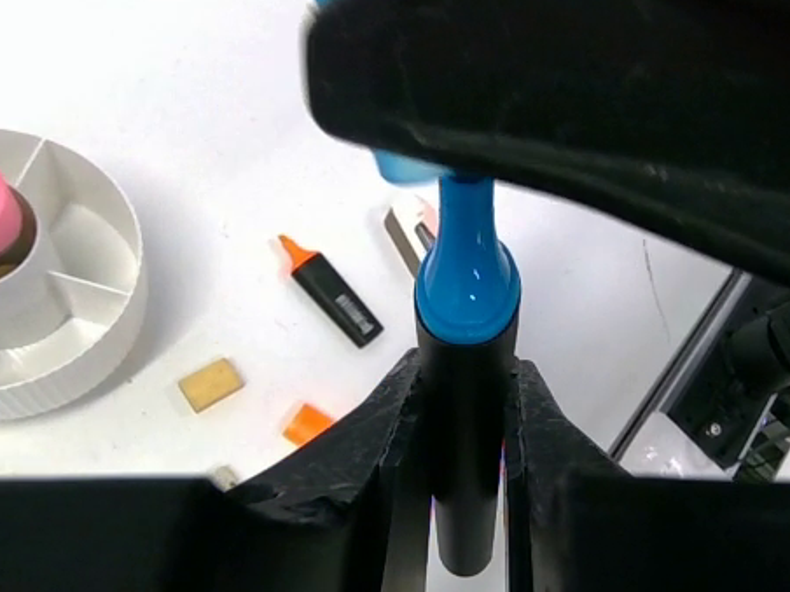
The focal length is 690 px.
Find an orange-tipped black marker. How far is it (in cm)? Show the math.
Position in the image: (313, 271)
Opposite edges: (280, 236), (374, 337)
Size in the image = √((374 - 280)² + (337 - 236)²) = 138 px
Physical size ≈ 10.0 cm
Depth = focal length × physical size / size in the image = 690 × 10.0 / 138 = 50.0 cm
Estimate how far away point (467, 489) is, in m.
0.139
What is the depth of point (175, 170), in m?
0.494
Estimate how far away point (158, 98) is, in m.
0.509
